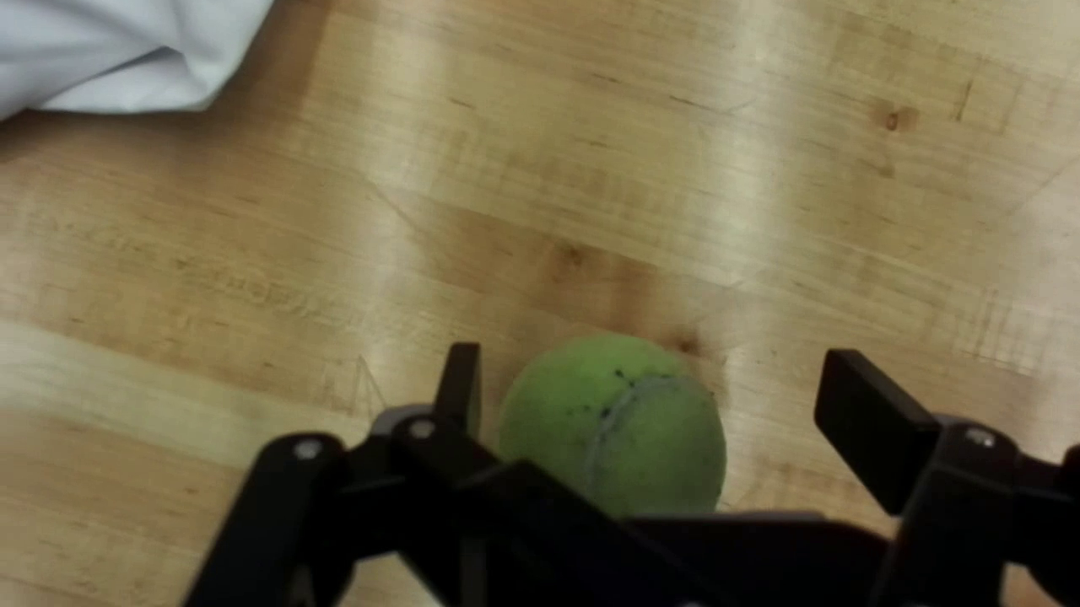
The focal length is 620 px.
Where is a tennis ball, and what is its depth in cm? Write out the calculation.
Pixel: (616, 434)
Opposite edges: (522, 371), (725, 476)
Apparent size = √((725 − 522)² + (476 − 371)²) = 229 px
True size ≈ 6.4 cm
Distance = focal length × true size ÷ apparent size = 620 × 6.4 ÷ 229 = 17.3 cm
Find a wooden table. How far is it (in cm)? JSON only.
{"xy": [540, 195], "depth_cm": 21.4}
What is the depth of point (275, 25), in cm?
21.1
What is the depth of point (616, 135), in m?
0.215
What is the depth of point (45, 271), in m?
0.207
